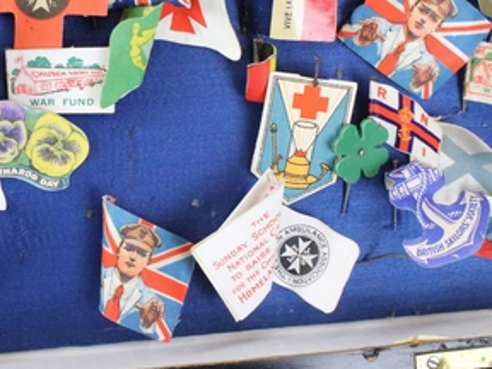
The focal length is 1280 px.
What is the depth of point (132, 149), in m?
0.348
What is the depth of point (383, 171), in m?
0.352
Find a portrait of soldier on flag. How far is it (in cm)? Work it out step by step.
Position in the image: (414, 29)
Edges: (356, 11), (475, 48)
Span in the image = sqrt((475 - 356)^2 + (48 - 11)^2) = 125 px
True span: about 3.4 cm
Distance from the camera = focal length * true span / span in the image = 1280 * 3.4 / 125 = 34.8 cm
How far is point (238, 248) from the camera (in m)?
0.343
